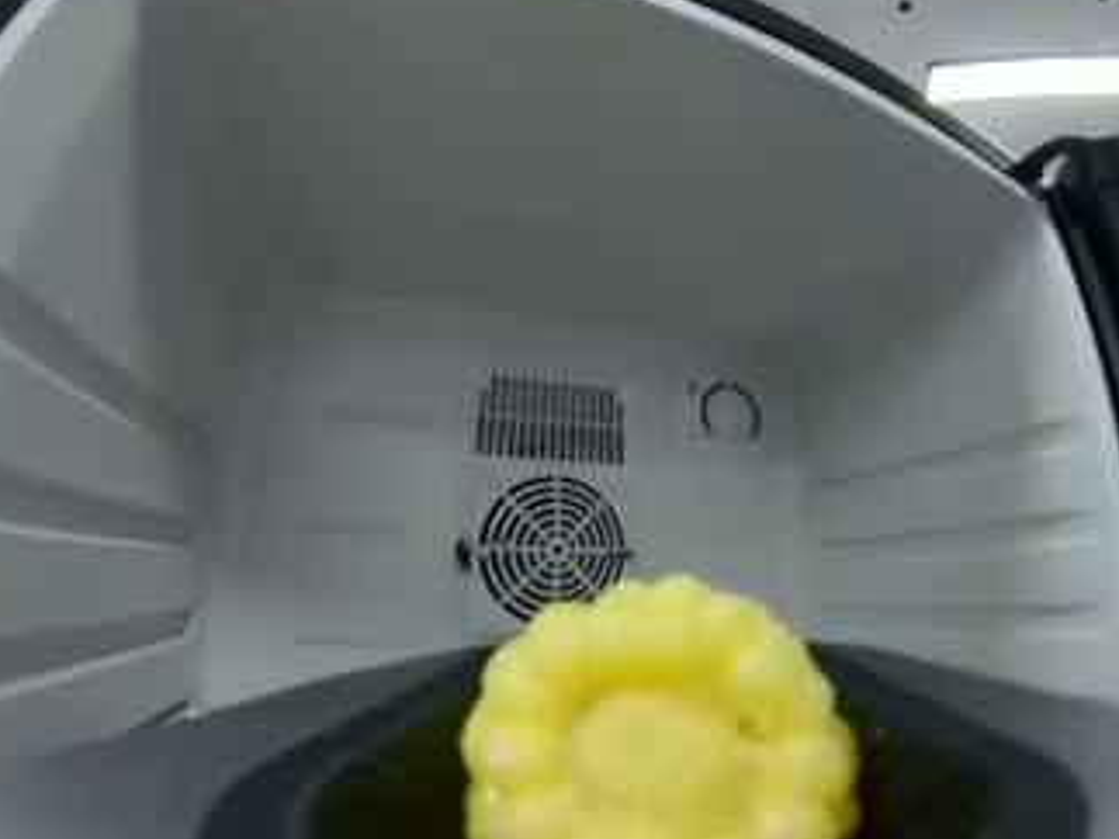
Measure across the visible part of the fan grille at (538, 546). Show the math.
Physical span ~ 8.2 cm
Opposite edges: (482, 575), (612, 509)
Span in pixels = sqrt((612 - 482)**2 + (575 - 509)**2) = 146 px
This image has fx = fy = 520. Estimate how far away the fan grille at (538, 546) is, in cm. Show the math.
Depth = focal length * physical span / span in pixels = 520 * 8.2 / 146 = 29.2 cm
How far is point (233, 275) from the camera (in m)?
0.207
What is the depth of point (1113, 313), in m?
0.195
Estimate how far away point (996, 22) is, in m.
2.056
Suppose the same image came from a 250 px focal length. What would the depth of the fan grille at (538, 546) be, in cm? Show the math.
Depth = focal length * physical span / span in pixels = 250 * 8.2 / 146 = 14.0 cm
